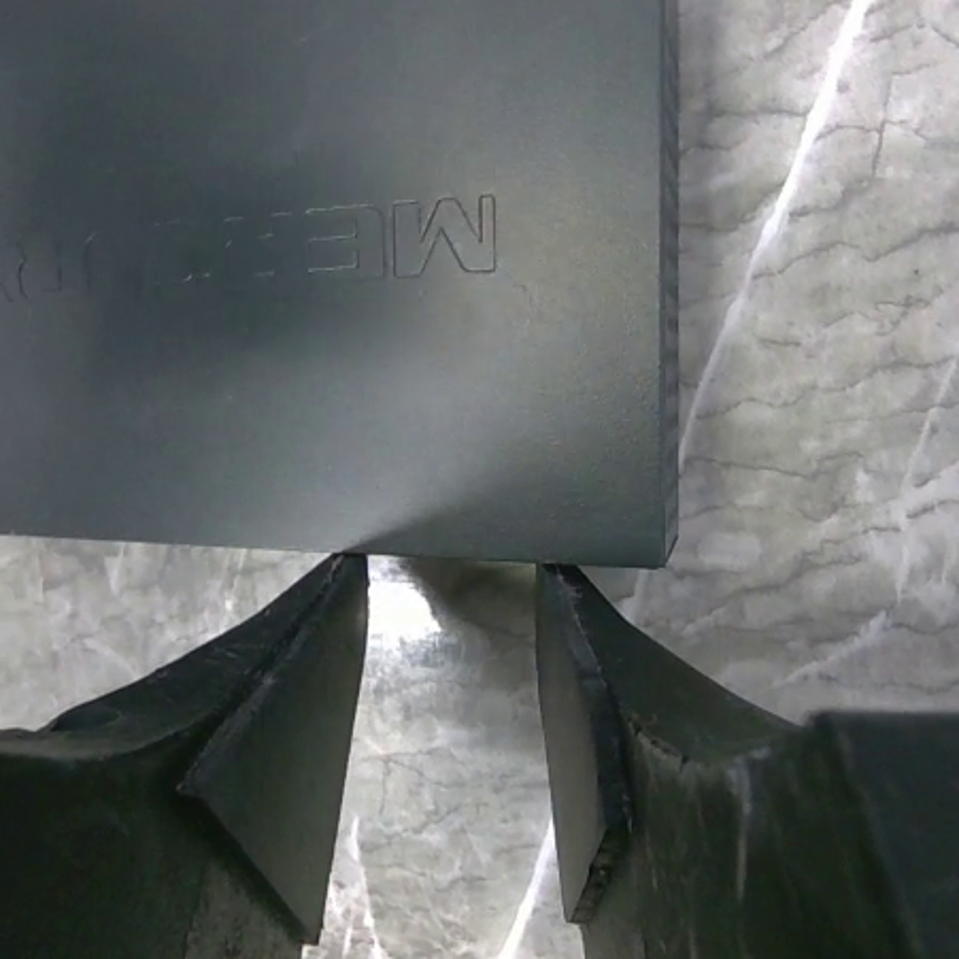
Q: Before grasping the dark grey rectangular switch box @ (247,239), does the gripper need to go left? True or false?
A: true
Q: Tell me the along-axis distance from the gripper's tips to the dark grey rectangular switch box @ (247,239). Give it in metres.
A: 0.034 metres along the approach axis.
